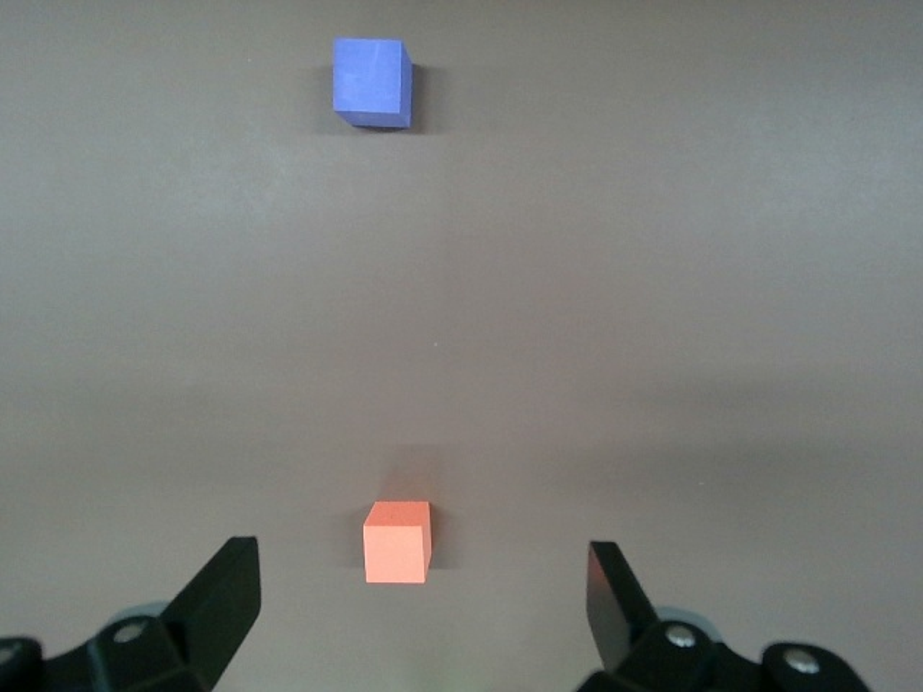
how much to move the arm left or right and up or down so it lines up with the purple block at <372, 80>
0.066m to the left, then 0.254m up
In this image, how far are the gripper's fingertips from the orange block at <397, 539>?
0.420m
Would the hand remain short of the purple block at <372, 80> following a 0.8m forward move along its axis?
No
